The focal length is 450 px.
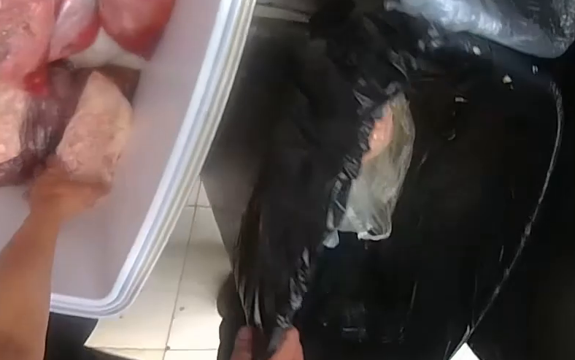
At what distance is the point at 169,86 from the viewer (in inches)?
23.92

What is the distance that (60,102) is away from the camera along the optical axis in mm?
609

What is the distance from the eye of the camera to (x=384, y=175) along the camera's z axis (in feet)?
2.202

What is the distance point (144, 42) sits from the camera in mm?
559

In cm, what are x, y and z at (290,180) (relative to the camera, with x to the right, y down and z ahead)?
(0.3, 0.1, 39.0)

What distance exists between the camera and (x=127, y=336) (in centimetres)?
89.0

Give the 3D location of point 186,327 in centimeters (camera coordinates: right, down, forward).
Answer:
(-21.1, 33.4, 95.5)

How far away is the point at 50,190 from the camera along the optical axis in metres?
0.495

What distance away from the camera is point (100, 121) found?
1.918ft

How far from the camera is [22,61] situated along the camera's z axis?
0.456 meters

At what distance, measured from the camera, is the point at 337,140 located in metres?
0.346
